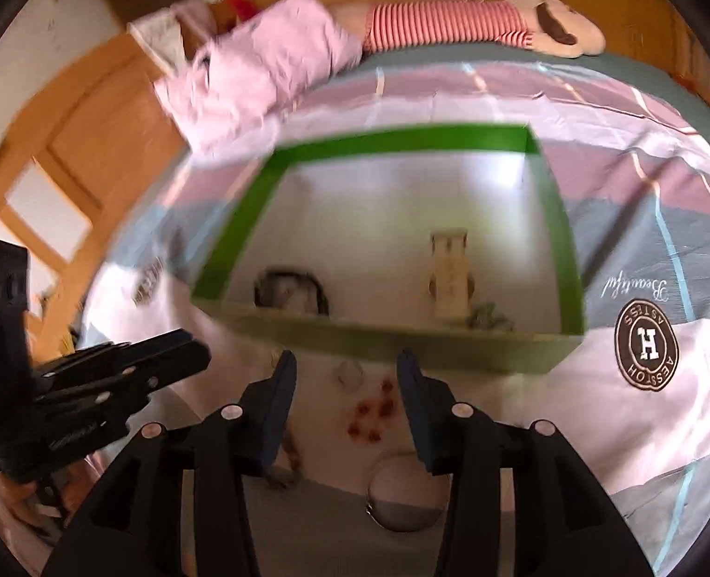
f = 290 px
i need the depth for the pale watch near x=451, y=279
165 mm.
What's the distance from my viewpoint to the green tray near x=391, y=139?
257 mm.
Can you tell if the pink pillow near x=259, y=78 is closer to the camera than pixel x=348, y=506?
No.
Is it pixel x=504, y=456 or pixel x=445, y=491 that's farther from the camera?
Pixel x=445, y=491.
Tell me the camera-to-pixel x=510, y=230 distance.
232 mm.
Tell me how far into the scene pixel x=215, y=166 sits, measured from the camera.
513 mm.
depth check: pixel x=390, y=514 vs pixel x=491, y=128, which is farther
Pixel x=491, y=128.
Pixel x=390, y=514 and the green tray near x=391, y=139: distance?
321 mm.
